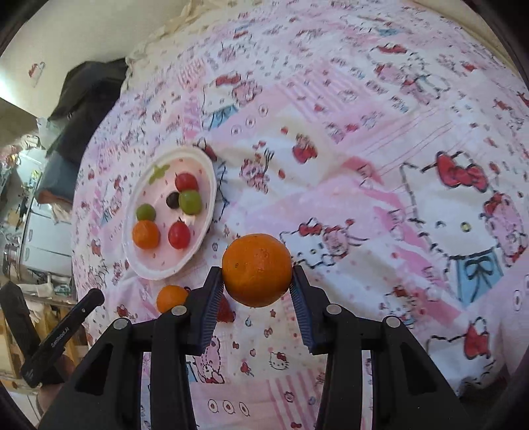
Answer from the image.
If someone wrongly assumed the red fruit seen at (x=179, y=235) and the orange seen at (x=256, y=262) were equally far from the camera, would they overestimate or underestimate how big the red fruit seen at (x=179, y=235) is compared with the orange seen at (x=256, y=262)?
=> underestimate
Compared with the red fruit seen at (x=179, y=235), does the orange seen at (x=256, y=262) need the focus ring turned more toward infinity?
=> no
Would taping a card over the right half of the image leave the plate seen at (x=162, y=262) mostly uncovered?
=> yes
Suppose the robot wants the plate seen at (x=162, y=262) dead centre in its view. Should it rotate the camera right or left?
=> left
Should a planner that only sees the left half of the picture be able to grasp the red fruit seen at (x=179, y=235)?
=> yes
